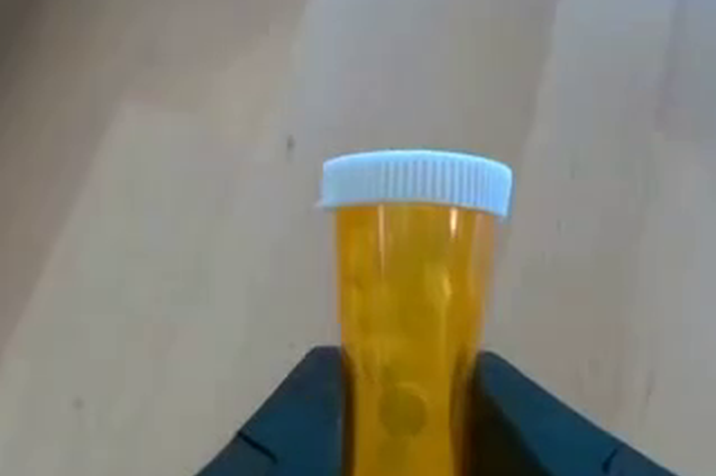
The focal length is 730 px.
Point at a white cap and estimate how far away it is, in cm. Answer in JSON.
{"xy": [434, 178], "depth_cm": 10.2}
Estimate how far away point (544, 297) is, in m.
0.250
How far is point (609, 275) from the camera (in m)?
0.257
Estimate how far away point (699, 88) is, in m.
0.292
